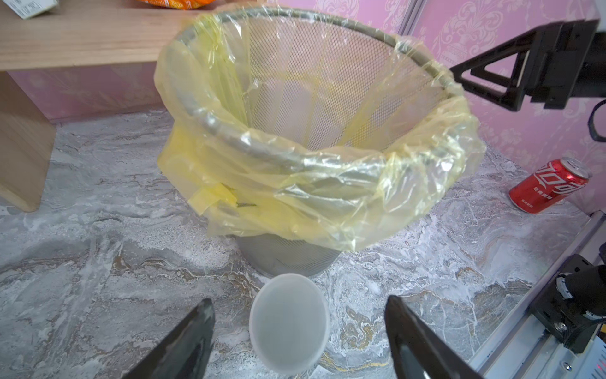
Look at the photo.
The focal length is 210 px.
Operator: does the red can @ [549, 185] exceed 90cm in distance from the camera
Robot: No.
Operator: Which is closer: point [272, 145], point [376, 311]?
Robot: Point [272, 145].
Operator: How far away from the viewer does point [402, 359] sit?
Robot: 8.1cm.
